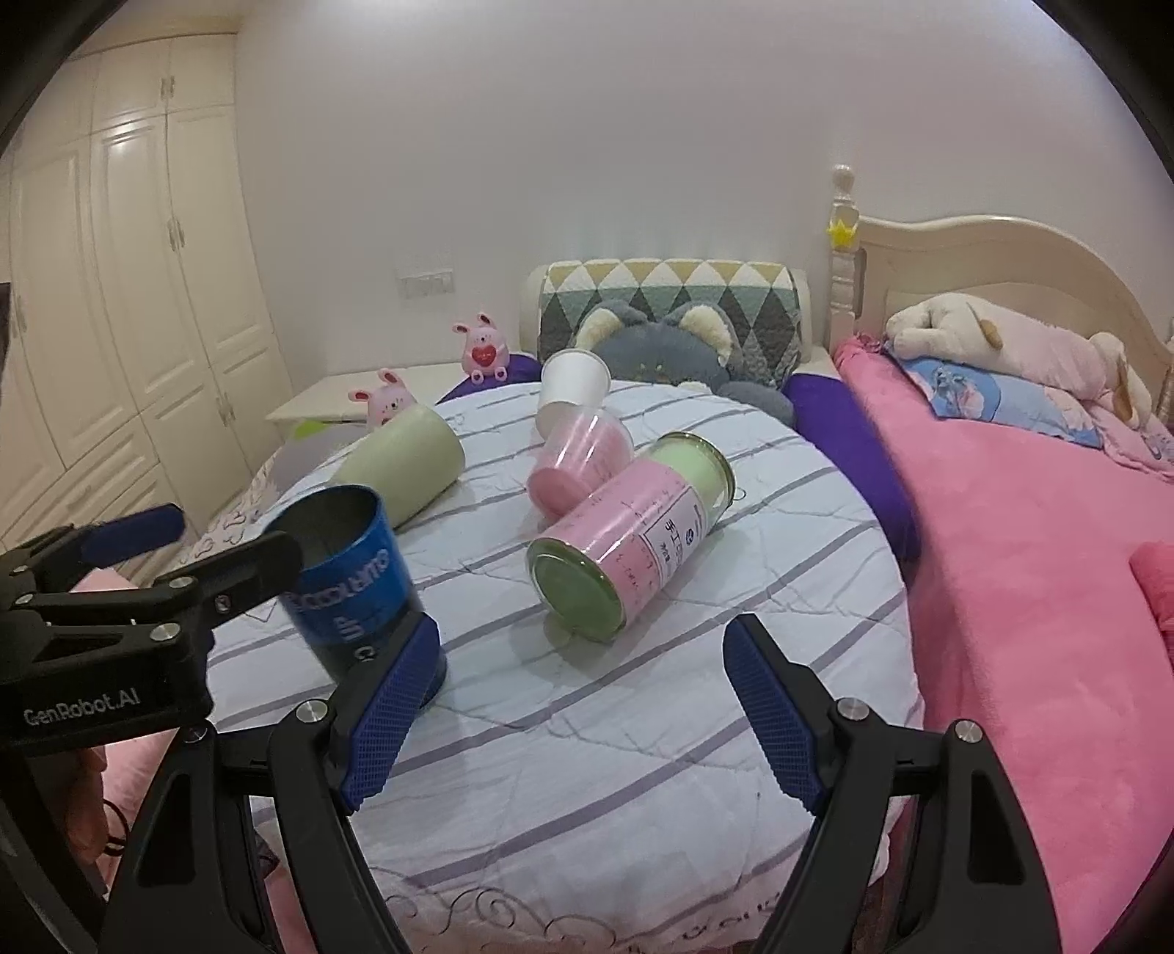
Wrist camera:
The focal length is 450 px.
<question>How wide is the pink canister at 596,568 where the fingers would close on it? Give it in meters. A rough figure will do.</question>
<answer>I'd estimate 0.06m.</answer>
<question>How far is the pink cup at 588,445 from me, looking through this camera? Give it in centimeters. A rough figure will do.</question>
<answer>Depth: 31cm.</answer>
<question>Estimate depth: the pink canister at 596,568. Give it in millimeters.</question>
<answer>I'd say 203mm.</answer>
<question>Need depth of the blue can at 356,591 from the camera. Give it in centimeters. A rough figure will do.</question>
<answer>The blue can at 356,591 sits about 16cm away.</answer>
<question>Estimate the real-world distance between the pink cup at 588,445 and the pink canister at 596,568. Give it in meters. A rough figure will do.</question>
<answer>Roughly 0.12m.</answer>
